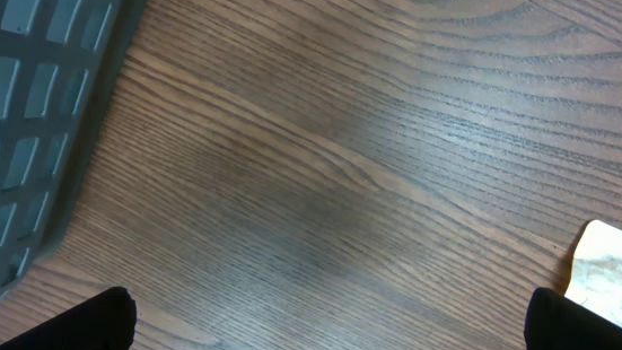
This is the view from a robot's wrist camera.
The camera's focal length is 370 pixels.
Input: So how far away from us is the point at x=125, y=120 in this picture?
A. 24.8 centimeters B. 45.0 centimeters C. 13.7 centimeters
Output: A.
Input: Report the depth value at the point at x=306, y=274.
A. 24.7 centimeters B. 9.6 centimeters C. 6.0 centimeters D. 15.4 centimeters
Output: A.
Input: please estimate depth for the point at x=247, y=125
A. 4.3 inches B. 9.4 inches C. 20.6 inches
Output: B.
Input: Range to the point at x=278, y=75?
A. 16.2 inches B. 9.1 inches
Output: B.
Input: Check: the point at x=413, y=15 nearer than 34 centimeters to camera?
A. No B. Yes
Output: B.
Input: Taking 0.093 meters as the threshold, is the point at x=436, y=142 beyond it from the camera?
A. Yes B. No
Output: A.
